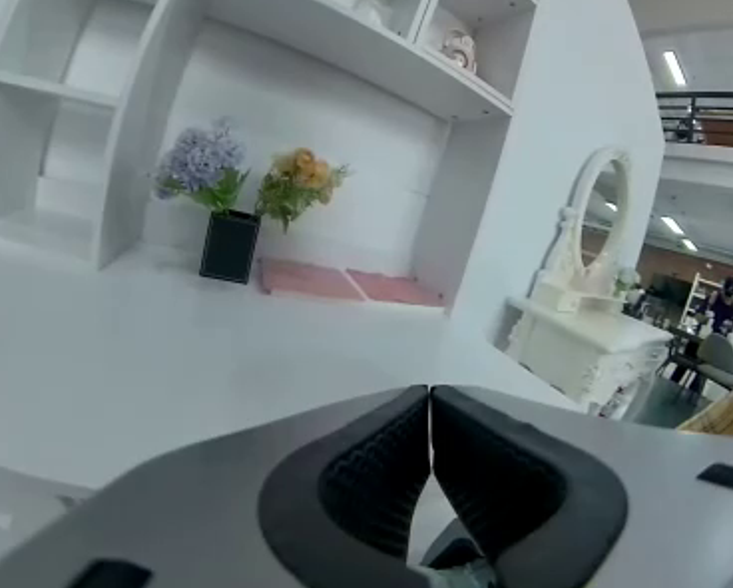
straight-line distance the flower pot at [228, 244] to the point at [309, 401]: 329 millimetres.
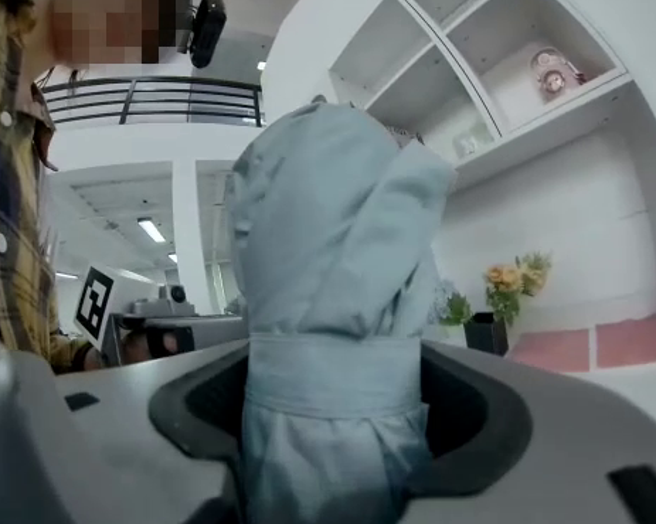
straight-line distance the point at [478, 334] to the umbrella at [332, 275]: 591 millimetres.
